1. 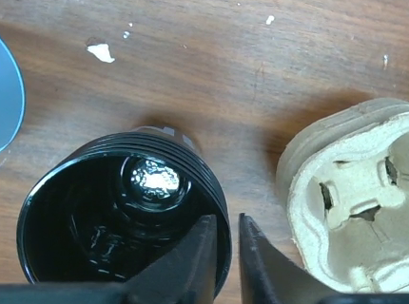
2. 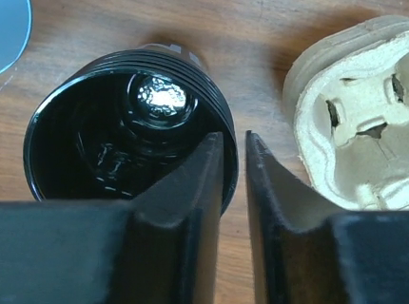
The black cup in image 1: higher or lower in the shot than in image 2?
lower
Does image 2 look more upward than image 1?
no
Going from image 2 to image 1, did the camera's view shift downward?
no
